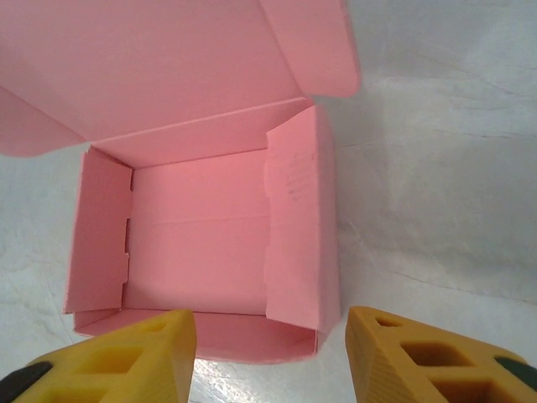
### To find the lid at (x=94, y=70) in a copy of this photo flipped top-to-bottom, should you look on the right or left?
Options: left | right
left

### If the lid at (x=94, y=70) slid sideways at a constant speed, which way, right or left, would get it out of the photo sooner?
Options: right | left
left

